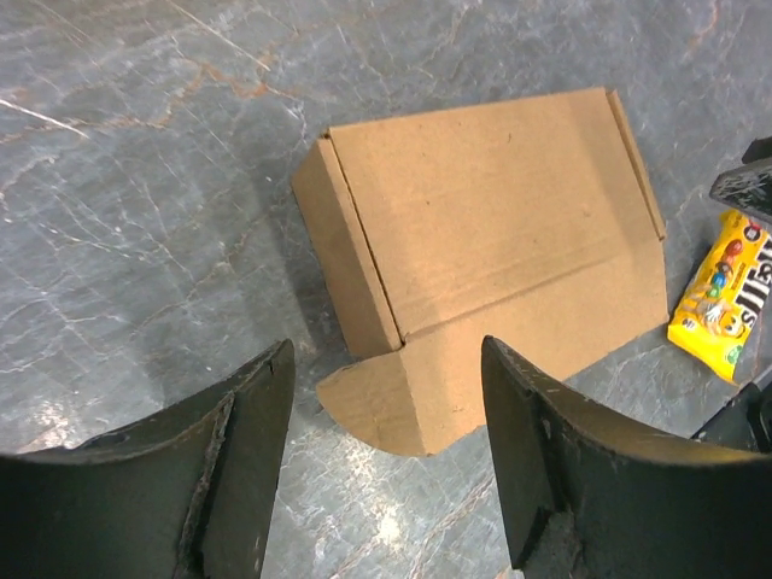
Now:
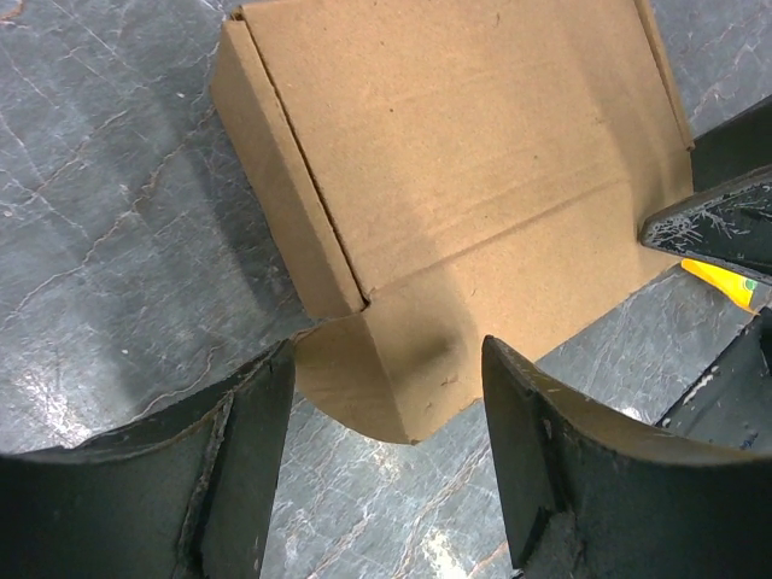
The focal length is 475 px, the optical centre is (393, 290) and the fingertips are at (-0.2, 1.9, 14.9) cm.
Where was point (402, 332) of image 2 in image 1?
[427, 368]
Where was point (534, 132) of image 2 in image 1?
[534, 221]
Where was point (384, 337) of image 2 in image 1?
[413, 370]
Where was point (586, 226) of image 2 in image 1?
[573, 295]
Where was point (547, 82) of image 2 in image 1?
[545, 184]
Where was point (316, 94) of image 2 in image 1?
[375, 190]
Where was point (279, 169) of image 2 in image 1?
[345, 241]
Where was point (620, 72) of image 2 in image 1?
[604, 177]
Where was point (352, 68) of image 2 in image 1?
[402, 172]
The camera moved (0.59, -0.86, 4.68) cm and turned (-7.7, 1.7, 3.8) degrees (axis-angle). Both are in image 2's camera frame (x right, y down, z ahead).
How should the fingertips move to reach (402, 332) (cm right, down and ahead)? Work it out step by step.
In image 1: (427, 368)
Lens distortion: small
Without the rotation = (427, 368) rotated by (7.7, -1.7, -3.8) degrees = (415, 302)
Shift in y = 302 − 332 = -30 px
Pixels from centre = 302 − 290 = 12 px
Depth = (focal length × move down − pixels from centre × move ahead) ÷ shift = (475 × (-0.86) − 12 × 4.68) ÷ (-30) = (-408.5 − 56.16) ÷ (-30) = -464.66 ÷ (-30) = 15.5 cm
Right of the camera = (x − centre x) × depth ÷ focal length = (402 − 393) × 15.5 ÷ 475 = 0.3 cm
Down from the camera = (y − centre y) × depth ÷ focal length = (332 − 290) × 15.5 ÷ 475 = 1.4 cm
From the fingertips = (right, down, depth) − fingertips = (0.3, 1.4, 15.5) − (-0.2, 1.9, 14.9) = (0.5, -0.5, 0.6) cm
Between the fingers? maybe
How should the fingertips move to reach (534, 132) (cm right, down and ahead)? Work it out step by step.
In image 1: (534, 221)
Lens distortion: small
Without the rotation = (534, 221) rotated by (7.7, -1.7, -3.8) degrees = (516, 146)
Shift in x = 516 − 534 = -18 px
Pixels from centre = 516 − 393 = 123 px
Depth = (focal length × move right − pixels from centre × move ahead) ÷ shift = (475 × 0.59 − 123 × 4.68) ÷ (-18) = (280.25 − 575.64) ÷ (-18) = -295.39 ÷ (-18) = 16.4 cm
Right of the camera = (x − centre x) × depth ÷ focal length = (534 − 393) × 16.4 ÷ 475 = 4.9 cm
Down from the camera = (y − centre y) × depth ÷ focal length = (132 − 290) × 16.4 ÷ 475 = -5.5 cm
From the fingertips = (right, down, depth) − fingertips = (4.9, -5.5, 16.4) − (-0.2, 1.9, 14.9) = (5.1, -7.4, 1.5) cm
Between the fingers? no
